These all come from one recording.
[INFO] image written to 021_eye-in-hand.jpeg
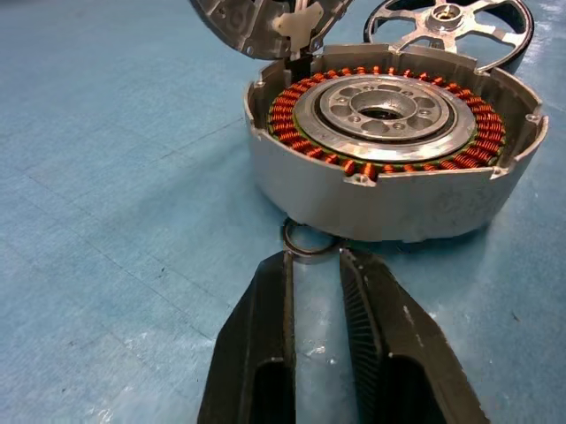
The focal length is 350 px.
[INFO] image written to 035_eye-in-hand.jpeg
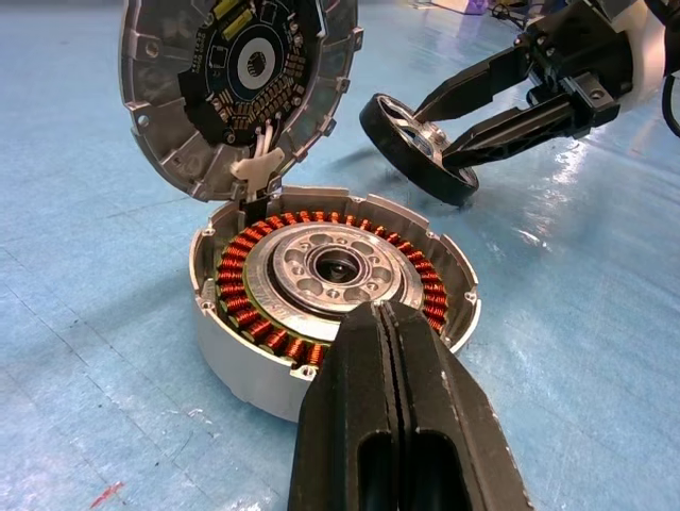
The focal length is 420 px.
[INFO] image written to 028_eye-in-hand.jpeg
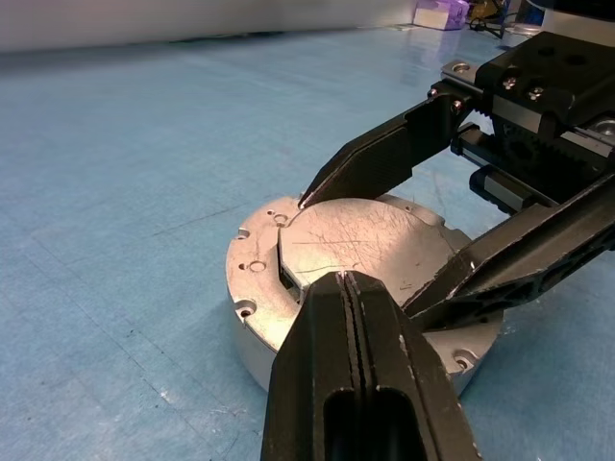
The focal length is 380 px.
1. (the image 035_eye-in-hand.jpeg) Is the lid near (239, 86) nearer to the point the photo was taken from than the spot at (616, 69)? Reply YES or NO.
YES
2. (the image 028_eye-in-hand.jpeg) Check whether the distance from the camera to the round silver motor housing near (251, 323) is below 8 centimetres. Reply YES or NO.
NO
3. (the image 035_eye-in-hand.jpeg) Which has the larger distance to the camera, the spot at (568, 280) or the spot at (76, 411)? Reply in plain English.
In terms of distance to the camera, between the spot at (568, 280) and the spot at (76, 411) the larger belongs to the spot at (568, 280).
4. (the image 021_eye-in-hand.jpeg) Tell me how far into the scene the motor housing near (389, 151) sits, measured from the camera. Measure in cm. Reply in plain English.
The depth of the motor housing near (389, 151) is 10.5 centimetres.
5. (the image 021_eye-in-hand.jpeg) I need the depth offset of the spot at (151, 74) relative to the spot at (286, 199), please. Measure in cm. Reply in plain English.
From the viewpoint, the spot at (151, 74) is farther than the spot at (286, 199) by approximately 10.8 centimetres.
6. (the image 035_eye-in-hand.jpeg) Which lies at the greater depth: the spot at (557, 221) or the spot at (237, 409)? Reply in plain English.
Of the spot at (557, 221) and the spot at (237, 409), the more distant from the viewpoint is the spot at (557, 221).
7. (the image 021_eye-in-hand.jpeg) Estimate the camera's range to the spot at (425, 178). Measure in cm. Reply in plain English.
From where the picture was taken, the spot at (425, 178) is about 8.8 centimetres away.
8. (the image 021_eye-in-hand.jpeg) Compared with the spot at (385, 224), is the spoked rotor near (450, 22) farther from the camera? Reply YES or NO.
YES
